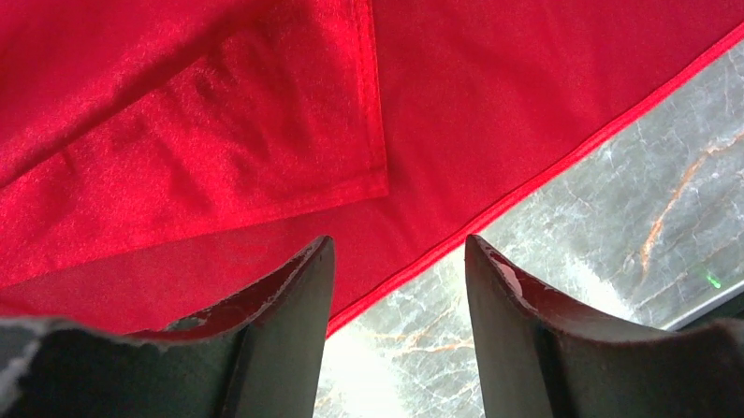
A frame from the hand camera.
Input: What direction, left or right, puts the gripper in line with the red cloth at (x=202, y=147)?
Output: left
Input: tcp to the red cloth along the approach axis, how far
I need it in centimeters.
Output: 3.1
